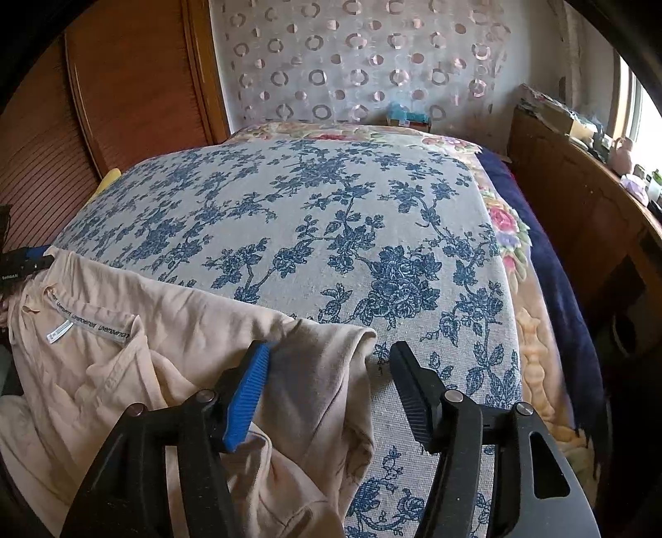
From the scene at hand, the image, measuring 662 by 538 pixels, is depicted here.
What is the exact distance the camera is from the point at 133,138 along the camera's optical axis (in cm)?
69.3

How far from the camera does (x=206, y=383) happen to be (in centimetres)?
11.2

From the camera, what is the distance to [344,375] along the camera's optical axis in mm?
105

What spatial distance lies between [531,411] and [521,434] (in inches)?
0.48

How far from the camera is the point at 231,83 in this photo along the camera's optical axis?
1581 mm

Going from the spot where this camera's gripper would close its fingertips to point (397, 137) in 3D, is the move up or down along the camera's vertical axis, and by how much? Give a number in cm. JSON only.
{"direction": "up", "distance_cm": 71.2}

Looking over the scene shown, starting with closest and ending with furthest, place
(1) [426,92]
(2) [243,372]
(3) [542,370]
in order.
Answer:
1. (2) [243,372]
2. (3) [542,370]
3. (1) [426,92]

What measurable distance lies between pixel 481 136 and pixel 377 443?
2149 mm

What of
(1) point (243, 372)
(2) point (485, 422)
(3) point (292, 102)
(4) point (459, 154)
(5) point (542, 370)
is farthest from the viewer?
(3) point (292, 102)

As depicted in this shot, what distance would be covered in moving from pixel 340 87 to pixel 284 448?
82.06 inches

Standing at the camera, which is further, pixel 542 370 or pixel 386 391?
pixel 542 370

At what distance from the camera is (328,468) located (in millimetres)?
89

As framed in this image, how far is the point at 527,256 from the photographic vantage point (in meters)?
0.497

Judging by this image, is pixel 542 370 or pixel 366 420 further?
pixel 542 370

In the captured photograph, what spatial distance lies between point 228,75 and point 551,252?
2.411 m

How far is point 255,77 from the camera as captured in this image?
5.019 ft

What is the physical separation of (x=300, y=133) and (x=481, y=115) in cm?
139.3

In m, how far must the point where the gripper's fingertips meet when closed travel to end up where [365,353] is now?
0.020

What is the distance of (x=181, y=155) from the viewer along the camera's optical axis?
341 millimetres

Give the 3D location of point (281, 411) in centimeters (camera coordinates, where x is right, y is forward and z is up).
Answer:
(-2.1, 10.3, -5.4)

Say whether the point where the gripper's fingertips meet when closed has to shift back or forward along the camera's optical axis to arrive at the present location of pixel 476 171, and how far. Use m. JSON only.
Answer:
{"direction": "forward", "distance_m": 0.674}

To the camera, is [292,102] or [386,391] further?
[292,102]

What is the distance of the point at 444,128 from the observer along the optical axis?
154.9 centimetres

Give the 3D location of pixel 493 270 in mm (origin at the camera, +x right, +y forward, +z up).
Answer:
(115, 157, 10)

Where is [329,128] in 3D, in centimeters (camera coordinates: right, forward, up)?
(0.3, 113.8, 78.1)

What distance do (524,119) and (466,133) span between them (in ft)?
1.637

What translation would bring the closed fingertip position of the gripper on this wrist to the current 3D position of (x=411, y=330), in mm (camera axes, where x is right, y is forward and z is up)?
(43, 6, 12)
